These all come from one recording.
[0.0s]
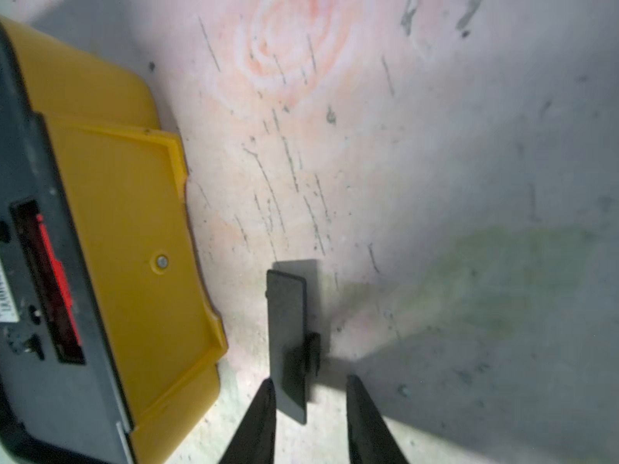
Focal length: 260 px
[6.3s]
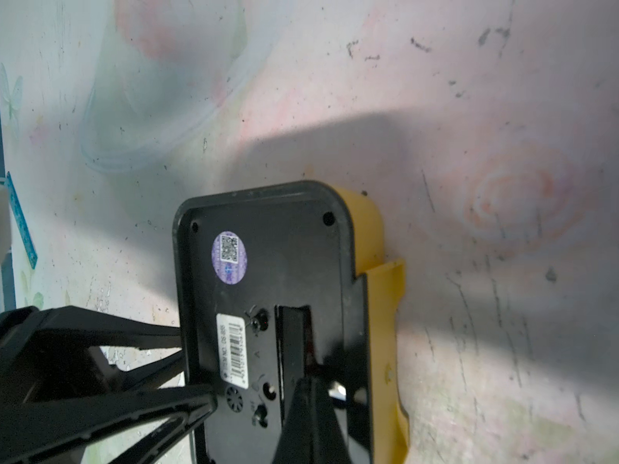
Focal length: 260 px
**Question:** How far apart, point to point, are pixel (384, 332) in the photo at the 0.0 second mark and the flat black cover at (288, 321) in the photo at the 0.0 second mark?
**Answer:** 0.034 meters

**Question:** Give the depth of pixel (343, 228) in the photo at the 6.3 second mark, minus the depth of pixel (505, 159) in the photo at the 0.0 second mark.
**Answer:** 0.023 meters

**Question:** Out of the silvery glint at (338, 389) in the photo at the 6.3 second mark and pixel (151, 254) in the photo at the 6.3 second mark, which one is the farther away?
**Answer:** pixel (151, 254) in the photo at the 6.3 second mark

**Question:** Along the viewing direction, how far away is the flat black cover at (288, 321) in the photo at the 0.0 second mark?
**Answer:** 0.094 meters

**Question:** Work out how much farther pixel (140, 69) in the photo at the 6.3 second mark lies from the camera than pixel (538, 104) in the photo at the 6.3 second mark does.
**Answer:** 0.120 meters

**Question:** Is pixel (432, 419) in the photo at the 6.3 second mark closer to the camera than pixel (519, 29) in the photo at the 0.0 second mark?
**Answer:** nope

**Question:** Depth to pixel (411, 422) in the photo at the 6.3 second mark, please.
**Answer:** 0.119 meters

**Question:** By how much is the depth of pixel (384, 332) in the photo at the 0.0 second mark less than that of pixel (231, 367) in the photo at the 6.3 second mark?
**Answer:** 0.036 meters

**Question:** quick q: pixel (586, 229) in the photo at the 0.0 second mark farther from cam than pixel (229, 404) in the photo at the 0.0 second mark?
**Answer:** nope

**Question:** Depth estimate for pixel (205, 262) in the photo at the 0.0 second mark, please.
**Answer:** 0.109 meters

